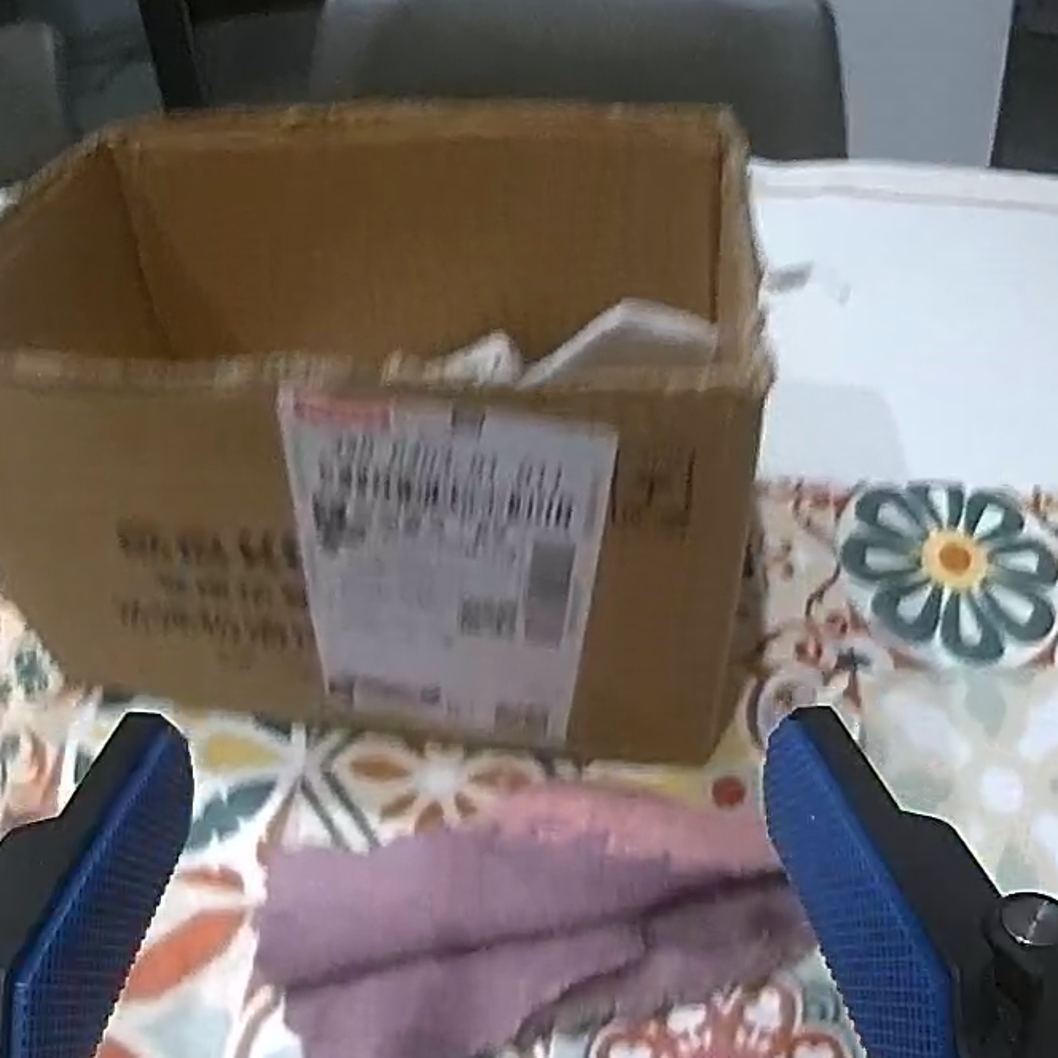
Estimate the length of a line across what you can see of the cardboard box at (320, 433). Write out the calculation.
True size ≈ 20.1 cm
Endpoints: (290, 716), (355, 106)
Size in pixels = √((355 − 290)² + (716 − 106)²) = 613 px
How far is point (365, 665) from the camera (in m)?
0.274
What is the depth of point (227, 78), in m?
2.725
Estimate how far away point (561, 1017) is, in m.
0.230
